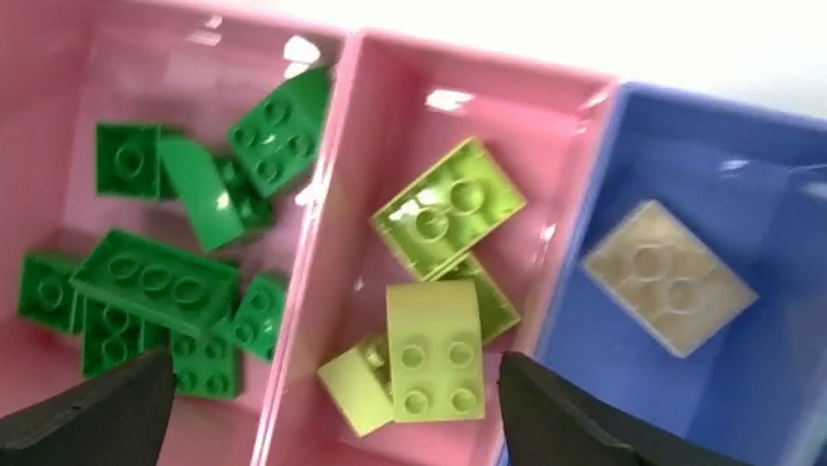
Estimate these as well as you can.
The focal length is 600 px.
Find the left/right offset of the lime-yellow lego located at (431,316) relative to the tips of the gripper. In cm, please.
Right: 3.1 cm.
How long is a straight line from the fingertips to the dark blue bin located at (738,171) in cm?
16.5 cm.
how far till the fingertips are even with the lime-yellow lego located at (431,316)
In cm, please.
4.4 cm.
